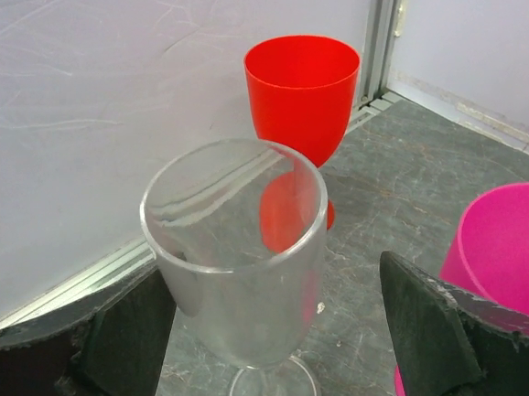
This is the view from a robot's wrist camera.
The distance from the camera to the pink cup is 0.187 m.
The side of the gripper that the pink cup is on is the right.
